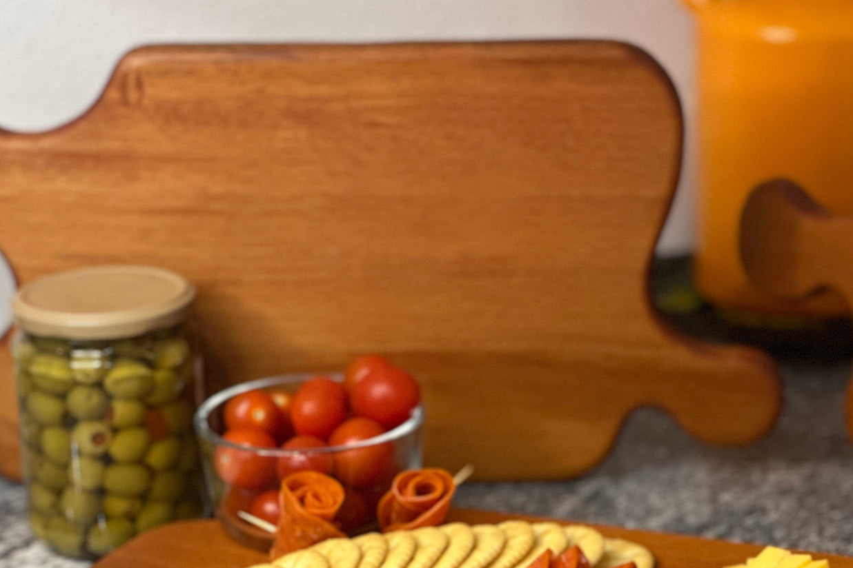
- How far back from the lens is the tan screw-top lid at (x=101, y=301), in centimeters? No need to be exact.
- 72 cm.
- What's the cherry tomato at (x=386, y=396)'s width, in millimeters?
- Just about 27 mm.
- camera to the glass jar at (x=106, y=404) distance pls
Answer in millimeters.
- Estimated at 707 mm.
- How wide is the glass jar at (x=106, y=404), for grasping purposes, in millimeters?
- Probably around 70 mm.
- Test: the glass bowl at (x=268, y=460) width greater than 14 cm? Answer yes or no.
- no
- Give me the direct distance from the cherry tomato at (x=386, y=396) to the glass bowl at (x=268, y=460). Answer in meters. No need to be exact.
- Straight line: 0.05 m.
